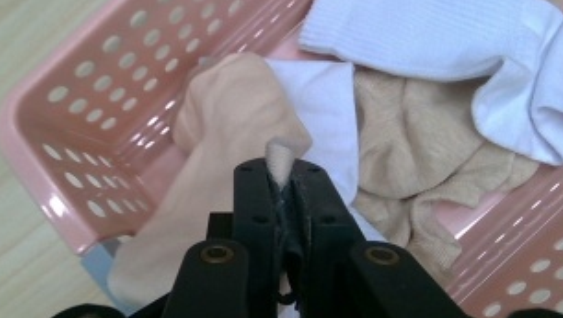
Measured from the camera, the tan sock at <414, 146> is 20.2 centimetres away.
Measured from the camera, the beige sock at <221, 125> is 18.1 centimetres away.
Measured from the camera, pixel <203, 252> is 7.3 centimetres away.
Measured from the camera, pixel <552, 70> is 21.1 centimetres away.
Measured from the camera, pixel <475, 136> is 20.1 centimetres away.
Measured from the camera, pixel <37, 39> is 23.2 centimetres away.
